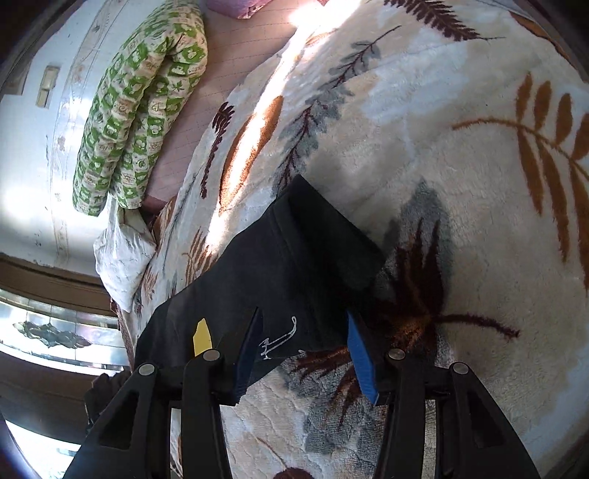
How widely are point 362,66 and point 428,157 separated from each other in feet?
0.404

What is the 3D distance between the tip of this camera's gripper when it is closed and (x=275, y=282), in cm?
2.8

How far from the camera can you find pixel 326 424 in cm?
10.9

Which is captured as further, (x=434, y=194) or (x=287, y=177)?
(x=287, y=177)

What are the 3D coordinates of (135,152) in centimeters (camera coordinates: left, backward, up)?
(34.8, -34.9, 21.3)

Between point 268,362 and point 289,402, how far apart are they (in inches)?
1.35

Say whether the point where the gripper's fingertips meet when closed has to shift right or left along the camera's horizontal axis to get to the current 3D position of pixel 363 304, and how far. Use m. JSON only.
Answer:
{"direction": "right", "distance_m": 0.033}

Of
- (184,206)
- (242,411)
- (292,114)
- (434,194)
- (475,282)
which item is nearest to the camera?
(475,282)

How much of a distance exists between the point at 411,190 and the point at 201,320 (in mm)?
223

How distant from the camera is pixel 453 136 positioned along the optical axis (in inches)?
3.55

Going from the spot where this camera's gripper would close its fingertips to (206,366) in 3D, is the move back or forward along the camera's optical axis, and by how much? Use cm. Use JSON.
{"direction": "back", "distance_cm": 6.1}

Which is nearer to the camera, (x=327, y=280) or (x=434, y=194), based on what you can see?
(x=434, y=194)

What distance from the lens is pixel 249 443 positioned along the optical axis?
15.0cm

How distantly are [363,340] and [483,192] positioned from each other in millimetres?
89

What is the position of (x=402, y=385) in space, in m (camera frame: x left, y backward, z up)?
(-0.033, -0.059, -0.043)

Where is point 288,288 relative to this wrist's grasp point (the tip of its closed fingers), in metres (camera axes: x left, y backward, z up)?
(0.008, -0.004, 0.015)

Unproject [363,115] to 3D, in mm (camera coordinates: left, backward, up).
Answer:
(-46, -137, 99)

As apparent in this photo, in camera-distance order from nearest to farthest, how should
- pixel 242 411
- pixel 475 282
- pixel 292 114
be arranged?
1. pixel 475 282
2. pixel 242 411
3. pixel 292 114

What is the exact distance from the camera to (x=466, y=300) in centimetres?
7.8

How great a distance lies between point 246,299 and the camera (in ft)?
0.539

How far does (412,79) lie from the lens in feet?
0.362

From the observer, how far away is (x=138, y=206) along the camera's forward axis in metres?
0.494

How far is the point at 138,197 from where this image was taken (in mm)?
458

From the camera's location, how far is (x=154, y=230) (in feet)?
1.756

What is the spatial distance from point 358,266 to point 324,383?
0.074 meters

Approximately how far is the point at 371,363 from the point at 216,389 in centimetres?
5.5

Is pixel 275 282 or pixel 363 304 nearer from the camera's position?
pixel 363 304
